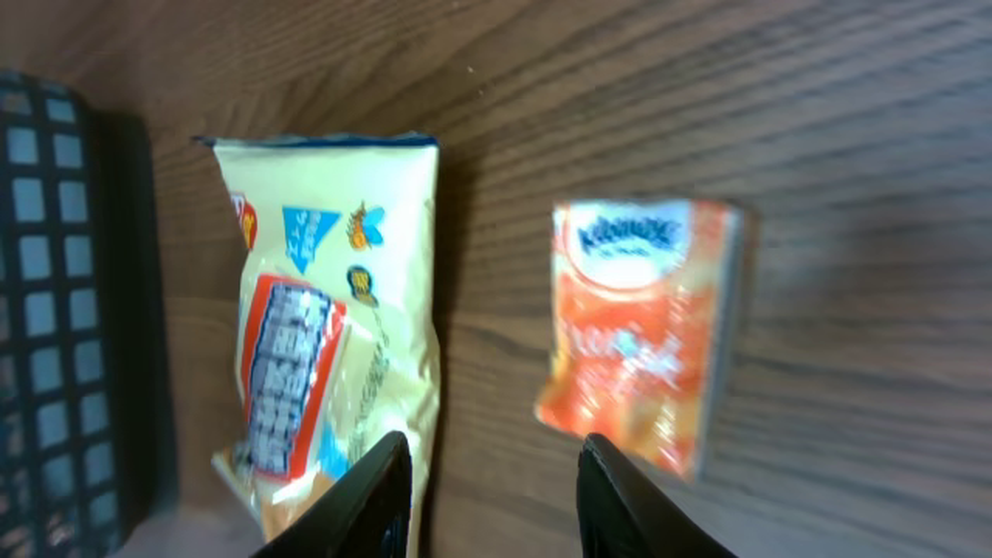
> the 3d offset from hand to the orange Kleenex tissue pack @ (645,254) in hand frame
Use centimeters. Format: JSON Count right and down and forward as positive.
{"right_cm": 4.1, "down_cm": -2.1, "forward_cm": 5.3}
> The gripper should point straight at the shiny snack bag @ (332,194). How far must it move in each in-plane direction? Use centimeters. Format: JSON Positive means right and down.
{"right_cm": -6.2, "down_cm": -2.0}
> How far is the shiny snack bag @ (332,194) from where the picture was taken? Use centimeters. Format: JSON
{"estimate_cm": 19.4}
